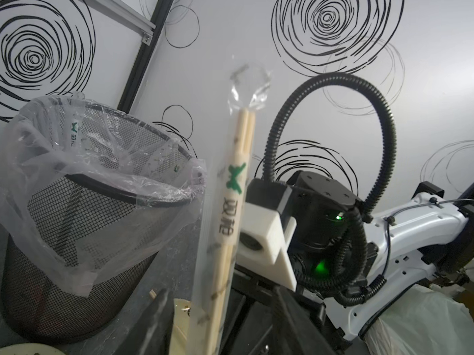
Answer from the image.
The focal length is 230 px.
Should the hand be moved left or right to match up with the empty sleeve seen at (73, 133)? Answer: left
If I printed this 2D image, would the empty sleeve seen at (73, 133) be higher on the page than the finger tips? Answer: yes
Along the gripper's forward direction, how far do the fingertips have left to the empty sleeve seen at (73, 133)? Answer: 25.3 centimeters
